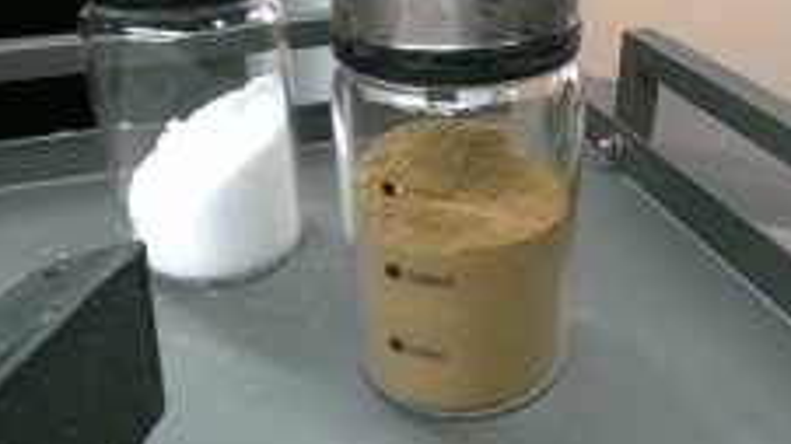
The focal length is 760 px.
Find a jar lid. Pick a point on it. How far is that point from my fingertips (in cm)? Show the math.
Where the fingertips would meet: pixel (514, 261), depth ≈ 11.2 cm
Jar lid: pixel (453, 15), depth ≈ 16.7 cm
Forward = object depth − fingertip depth = 16.7 − 11.2 = 5.5 cm
Right of the fingertips ≈ -0.9 cm
Down from the fingertips ≈ -5.1 cm
Distance = √(forward² + right² + down²) = √(5.5² + (-0.9)² + (-5.1)²) = 7.6 cm
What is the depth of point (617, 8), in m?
1.52
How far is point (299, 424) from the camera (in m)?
0.21
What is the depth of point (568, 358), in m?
0.23
